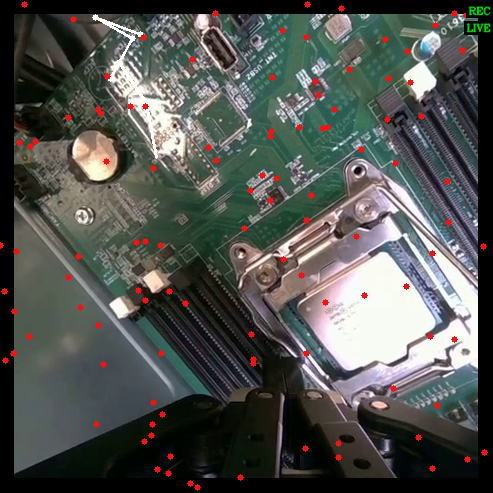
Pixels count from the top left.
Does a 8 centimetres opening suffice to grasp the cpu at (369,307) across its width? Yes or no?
Yes
